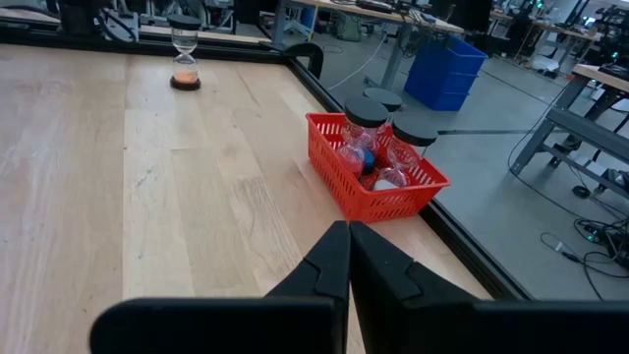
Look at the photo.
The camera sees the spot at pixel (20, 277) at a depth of 8.6 inches.
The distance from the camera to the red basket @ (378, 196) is 12.0 inches.
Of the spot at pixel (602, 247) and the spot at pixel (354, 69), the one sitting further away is the spot at pixel (354, 69).
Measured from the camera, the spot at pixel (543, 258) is 64.3 inches away.
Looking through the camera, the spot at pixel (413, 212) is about 14.0 inches away.
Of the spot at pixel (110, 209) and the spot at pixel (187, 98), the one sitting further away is the spot at pixel (187, 98).
